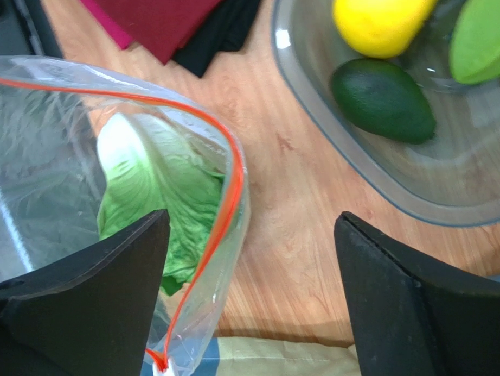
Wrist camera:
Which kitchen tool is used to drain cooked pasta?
A colander
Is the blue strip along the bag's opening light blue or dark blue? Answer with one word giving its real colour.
Orange
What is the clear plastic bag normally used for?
It is normally used for storing food and keeping it fresh.
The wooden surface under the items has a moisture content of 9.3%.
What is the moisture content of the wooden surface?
9.3%
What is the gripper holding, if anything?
The gripper's jaws are open and it isn't holding anything.
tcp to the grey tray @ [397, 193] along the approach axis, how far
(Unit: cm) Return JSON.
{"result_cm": 8}
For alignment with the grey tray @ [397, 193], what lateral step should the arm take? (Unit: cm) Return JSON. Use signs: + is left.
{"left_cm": -11}
